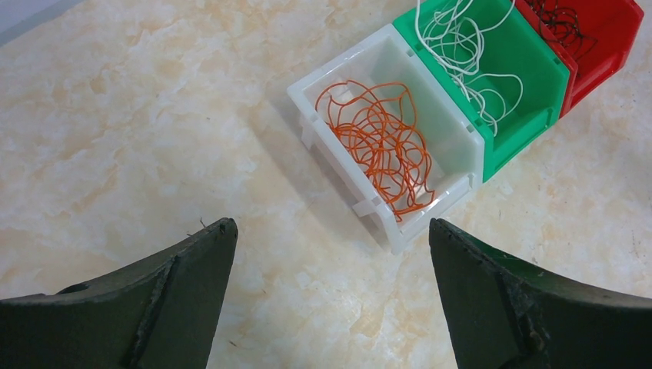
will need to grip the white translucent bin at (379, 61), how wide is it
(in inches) 7.1 inches
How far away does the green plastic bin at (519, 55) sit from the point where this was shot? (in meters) 0.348 meters
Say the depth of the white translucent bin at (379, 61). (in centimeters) 33.5 centimeters
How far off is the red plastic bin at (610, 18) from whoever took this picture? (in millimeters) 370 millimeters
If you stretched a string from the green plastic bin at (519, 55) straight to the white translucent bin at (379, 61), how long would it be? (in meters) 0.152 meters
